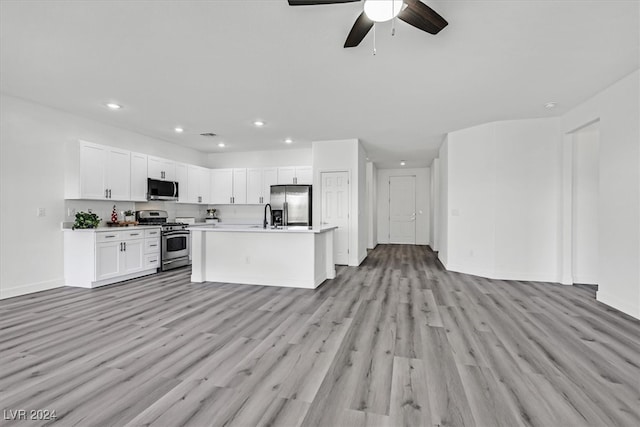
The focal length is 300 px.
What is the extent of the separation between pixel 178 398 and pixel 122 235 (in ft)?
13.2

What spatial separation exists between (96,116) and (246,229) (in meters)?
3.10

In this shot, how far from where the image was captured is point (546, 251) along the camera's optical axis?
484cm

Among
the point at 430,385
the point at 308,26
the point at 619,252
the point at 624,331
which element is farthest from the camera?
the point at 619,252

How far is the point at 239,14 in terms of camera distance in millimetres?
2277

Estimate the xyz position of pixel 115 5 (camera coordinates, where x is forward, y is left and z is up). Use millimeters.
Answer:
(2176, 1504, 1529)

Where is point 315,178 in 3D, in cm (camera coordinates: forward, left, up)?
(654, 10, 77)

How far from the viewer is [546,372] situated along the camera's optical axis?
2119 millimetres

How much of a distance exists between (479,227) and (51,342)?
5911 millimetres

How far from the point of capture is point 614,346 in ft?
8.32

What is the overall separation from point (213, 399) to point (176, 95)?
11.9 ft

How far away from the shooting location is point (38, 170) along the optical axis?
4.30 m

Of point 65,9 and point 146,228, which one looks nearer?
point 65,9

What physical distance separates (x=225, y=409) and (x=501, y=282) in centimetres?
466

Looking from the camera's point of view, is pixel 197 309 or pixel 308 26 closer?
pixel 308 26

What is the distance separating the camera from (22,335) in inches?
107

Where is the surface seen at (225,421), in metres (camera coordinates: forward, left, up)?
(1.61, 0.51, -1.13)

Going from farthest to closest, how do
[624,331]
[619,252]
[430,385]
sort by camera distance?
[619,252], [624,331], [430,385]

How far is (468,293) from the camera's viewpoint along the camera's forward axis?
4168mm

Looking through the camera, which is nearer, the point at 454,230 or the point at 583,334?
the point at 583,334

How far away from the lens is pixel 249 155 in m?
7.70

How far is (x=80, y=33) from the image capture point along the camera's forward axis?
8.27ft

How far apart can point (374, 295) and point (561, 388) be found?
90.3 inches
